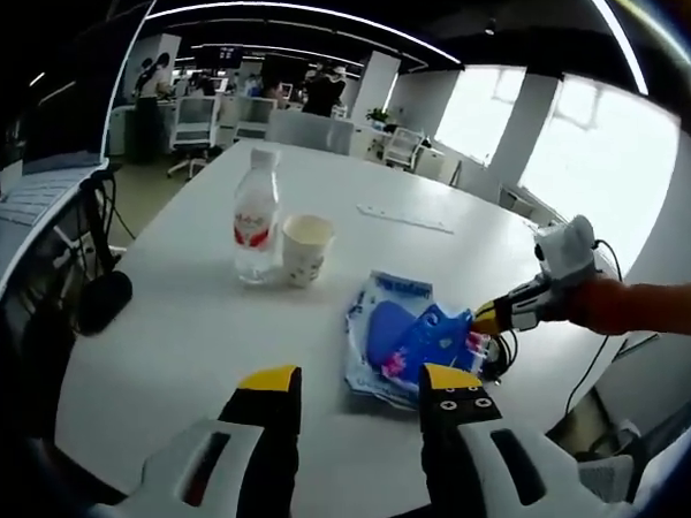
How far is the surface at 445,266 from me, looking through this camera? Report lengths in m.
0.478

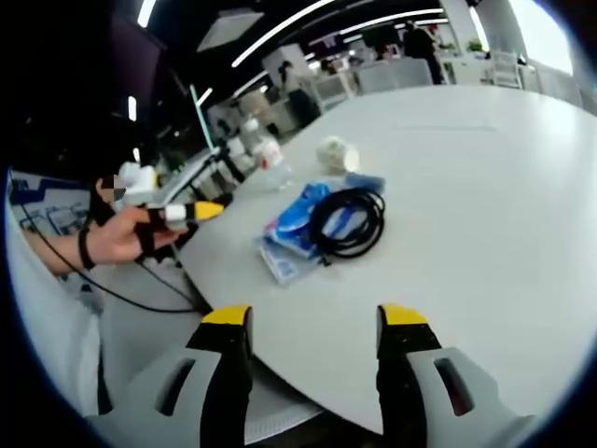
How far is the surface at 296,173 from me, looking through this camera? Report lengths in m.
0.494

